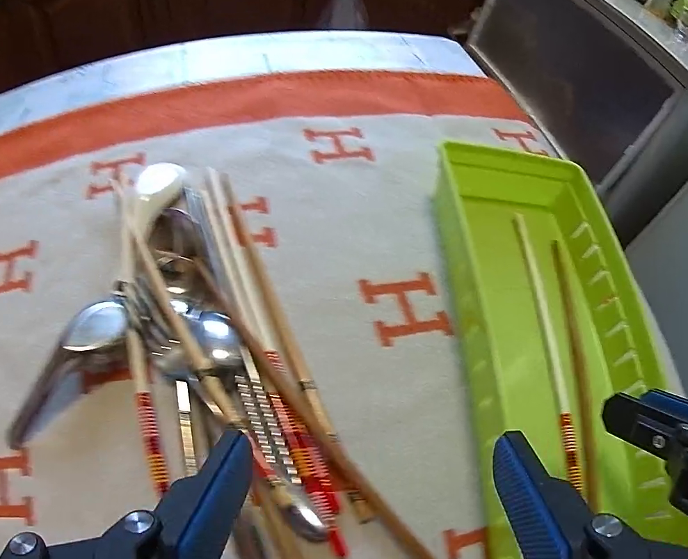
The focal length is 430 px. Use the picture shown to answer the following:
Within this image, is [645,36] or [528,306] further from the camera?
[645,36]

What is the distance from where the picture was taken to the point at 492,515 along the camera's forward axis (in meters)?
0.186

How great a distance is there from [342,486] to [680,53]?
0.743m

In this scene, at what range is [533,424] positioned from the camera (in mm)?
217

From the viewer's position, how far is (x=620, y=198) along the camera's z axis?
61.8cm

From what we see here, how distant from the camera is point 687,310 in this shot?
0.501 meters

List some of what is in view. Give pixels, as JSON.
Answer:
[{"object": "lime-green tray", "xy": [481, 288]}]

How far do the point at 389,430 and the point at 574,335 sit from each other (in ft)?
0.464

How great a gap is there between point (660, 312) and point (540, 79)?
51.0 cm

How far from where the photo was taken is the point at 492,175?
11.51 inches

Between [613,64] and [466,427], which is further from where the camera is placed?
[613,64]

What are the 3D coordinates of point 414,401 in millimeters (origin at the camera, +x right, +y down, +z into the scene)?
(38, 65, 222)

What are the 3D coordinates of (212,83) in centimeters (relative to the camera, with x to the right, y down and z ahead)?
(-12.6, -18.9, 36.5)

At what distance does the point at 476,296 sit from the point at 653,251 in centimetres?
56.0

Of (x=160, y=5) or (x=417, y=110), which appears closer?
(x=417, y=110)

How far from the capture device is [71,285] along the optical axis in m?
0.238

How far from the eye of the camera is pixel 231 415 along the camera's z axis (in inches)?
7.59

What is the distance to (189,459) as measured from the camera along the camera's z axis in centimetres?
19.0
